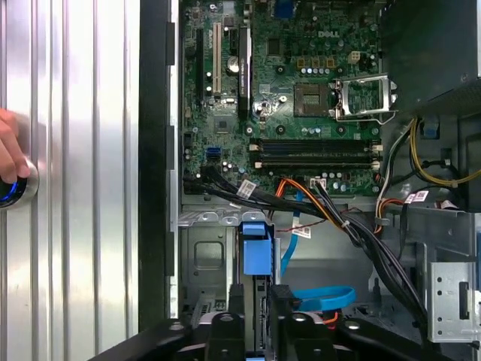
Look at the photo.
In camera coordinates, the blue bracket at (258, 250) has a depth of 22.6 centimetres.
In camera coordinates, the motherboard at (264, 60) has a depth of 37.2 centimetres.
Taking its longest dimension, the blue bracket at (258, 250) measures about 4.0 centimetres.
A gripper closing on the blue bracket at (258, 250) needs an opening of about 2.1 centimetres.
